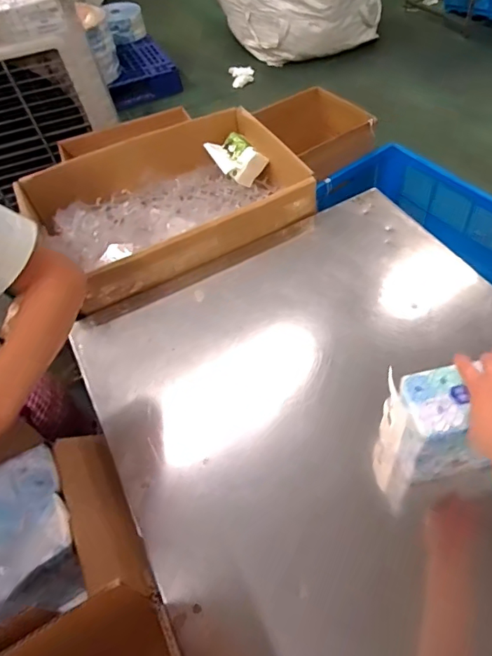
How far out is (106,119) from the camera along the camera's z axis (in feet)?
4.92

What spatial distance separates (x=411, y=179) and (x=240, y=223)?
3.491 ft

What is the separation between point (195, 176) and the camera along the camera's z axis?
4.001 ft

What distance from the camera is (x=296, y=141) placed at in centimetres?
175.3

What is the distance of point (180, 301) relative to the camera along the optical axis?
0.93m

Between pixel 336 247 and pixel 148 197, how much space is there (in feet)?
1.66

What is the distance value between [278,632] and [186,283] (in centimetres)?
61.3

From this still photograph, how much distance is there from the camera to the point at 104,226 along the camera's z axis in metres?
1.12

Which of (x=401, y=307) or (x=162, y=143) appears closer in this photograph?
(x=401, y=307)

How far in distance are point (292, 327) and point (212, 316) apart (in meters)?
0.16

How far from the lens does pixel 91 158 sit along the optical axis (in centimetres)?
116.3

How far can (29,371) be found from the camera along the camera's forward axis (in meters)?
0.59

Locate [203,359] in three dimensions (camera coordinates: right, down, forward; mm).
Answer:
(-74, 52, 933)

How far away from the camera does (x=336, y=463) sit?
2.536 feet

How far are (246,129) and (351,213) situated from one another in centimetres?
40.2

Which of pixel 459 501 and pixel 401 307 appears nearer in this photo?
pixel 459 501

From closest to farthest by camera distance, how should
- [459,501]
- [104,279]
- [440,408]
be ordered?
[440,408] < [459,501] < [104,279]

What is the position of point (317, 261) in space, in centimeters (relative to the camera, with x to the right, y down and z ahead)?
(14.9, -14.0, 97.3)

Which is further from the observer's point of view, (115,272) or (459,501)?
(115,272)

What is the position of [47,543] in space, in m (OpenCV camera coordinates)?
(-0.251, 0.273, 0.711)

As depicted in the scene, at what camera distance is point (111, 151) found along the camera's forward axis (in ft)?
3.85

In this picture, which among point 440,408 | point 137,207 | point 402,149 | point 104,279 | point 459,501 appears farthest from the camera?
point 402,149

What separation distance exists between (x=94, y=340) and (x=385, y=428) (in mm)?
536
